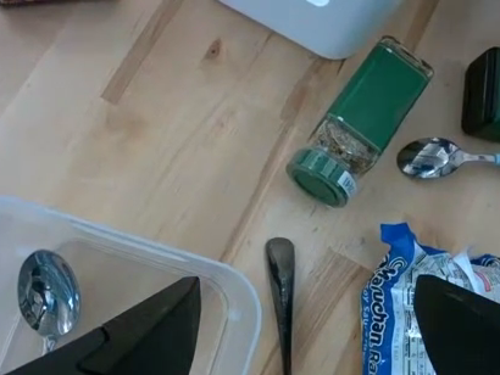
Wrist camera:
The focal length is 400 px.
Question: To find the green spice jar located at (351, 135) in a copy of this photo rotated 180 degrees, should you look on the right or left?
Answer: Left

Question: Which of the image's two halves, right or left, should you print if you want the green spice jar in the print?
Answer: Right

